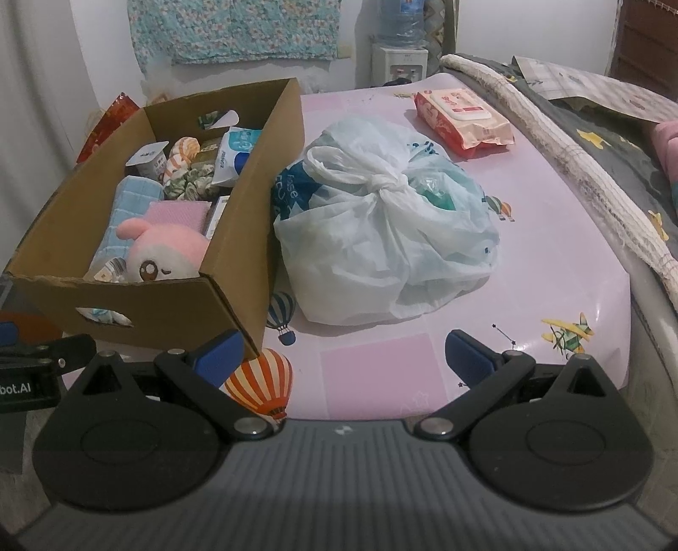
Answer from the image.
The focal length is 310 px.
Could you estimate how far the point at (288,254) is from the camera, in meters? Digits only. 0.264
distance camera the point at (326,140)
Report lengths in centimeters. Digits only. 30.1
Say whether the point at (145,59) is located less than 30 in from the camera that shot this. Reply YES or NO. NO
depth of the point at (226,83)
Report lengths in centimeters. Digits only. 164.1
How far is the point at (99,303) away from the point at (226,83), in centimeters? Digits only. 188.4
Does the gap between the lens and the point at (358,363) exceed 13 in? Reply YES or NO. NO
